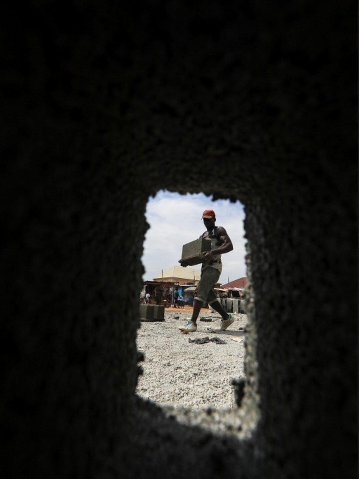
Prompt: Which is closer to where the photo was taken from, the person in background at x=211, y=273 or the point at x=290, y=84?
Response: The point at x=290, y=84.

Prompt: depth of the stacked concrete block at x=195, y=251
Response: 4.62 m.

Prompt: How far off is the sleeveless tank top at x=213, y=245 from whoever took this picture?
Response: 4.62 m.

